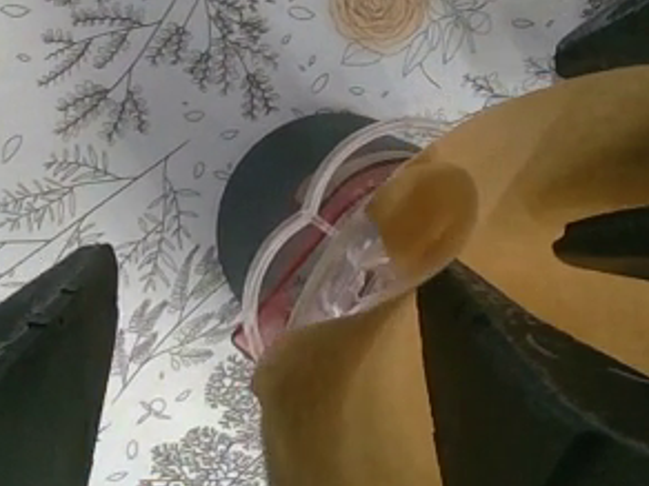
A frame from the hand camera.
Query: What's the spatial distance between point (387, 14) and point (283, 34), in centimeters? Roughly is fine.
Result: It's about 4 centimeters.
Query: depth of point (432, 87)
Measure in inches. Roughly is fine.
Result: It's about 13 inches away.
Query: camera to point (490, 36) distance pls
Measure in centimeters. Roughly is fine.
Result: 34 centimeters.
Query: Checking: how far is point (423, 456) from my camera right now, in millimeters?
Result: That's 154 millimeters.
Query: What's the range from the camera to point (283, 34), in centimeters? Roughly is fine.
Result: Somewhere near 33 centimeters.
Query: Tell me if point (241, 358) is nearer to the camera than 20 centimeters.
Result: no
